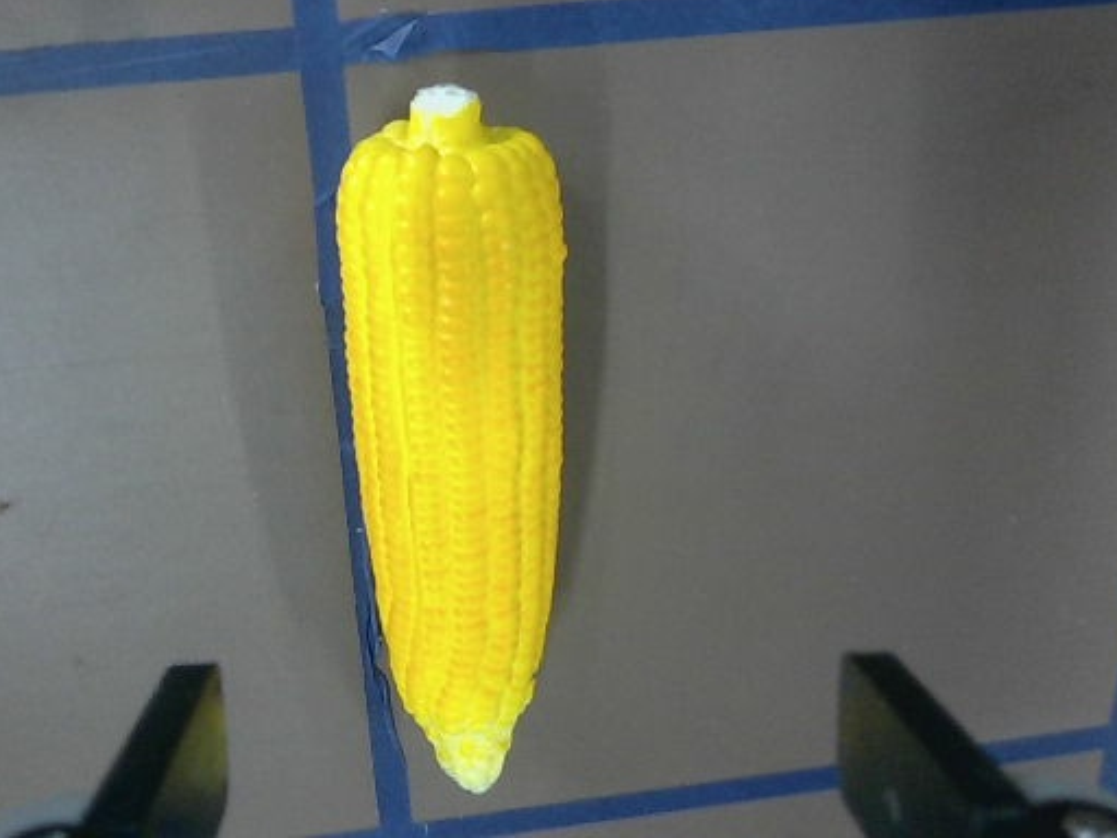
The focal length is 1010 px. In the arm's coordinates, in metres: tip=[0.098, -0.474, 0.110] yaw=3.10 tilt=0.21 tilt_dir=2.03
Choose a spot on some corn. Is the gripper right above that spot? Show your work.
Corn: at (450, 448)
Spot straight below the gripper: (475, 498)
Offset right in the picture ≈ -0.006 m
Offset up in the picture ≈ 0.013 m
Picture right, in the arm's axes = (cos(yaw), sin(yaw)) = (cos(3.10), sin(3.10)) = (-0.999, 0.042)
Picture up, in the arm's axes = (-sin(yaw), cos(yaw)) = (-0.042, -0.999)
Move = offset right × picture right + offset up × picture up = -0.006 × (-0.999, 0.042) + 0.013 × (-0.042, -0.999) = (0.005, -0.013) m
Goal = tip + move = (0.098, -0.474) + (0.005, -0.013) = (0.103, -0.487) m
Length of the move = √(0.005² + (-0.013)²) = 0.014 m
Lined up (within 0.02 m)? 0.014 < 0.02, so yes
